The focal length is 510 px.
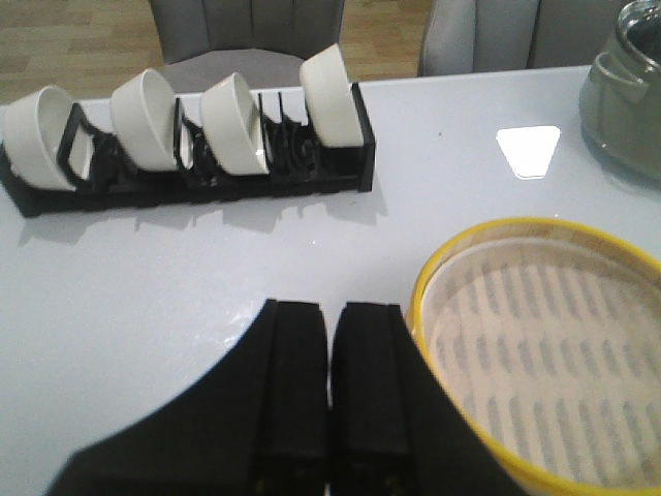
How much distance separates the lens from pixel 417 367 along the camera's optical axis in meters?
0.091

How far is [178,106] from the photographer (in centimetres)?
60.5

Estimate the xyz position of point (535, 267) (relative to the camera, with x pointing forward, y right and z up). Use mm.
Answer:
(426, 171, -35)

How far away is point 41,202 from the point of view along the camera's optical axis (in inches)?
22.46

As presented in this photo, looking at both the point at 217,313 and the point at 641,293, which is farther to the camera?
the point at 217,313

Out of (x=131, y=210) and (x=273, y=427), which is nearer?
(x=273, y=427)

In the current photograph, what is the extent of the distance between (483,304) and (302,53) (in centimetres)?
99.4

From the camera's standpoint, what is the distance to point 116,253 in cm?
54.8

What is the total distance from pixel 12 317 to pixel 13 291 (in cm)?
3.1

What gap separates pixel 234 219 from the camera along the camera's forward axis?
584mm

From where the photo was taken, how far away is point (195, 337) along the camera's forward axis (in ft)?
1.592

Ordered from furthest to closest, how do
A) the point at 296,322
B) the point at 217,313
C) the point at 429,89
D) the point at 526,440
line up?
the point at 429,89
the point at 217,313
the point at 526,440
the point at 296,322

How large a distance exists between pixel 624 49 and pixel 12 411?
71.7 cm

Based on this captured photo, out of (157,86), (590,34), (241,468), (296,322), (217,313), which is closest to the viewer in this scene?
(241,468)

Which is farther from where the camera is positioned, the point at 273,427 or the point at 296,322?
the point at 296,322

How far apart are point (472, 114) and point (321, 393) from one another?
27.44 inches

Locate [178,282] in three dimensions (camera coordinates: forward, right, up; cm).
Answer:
(52.5, -15.8, -6.0)

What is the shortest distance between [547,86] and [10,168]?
2.369 ft

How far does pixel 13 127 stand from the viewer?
1.697ft

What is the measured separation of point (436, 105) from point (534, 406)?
485mm

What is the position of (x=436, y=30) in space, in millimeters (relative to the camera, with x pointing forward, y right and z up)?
(827, 171, 316)

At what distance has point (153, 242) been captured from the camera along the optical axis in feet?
1.835

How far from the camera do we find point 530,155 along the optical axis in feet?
2.194
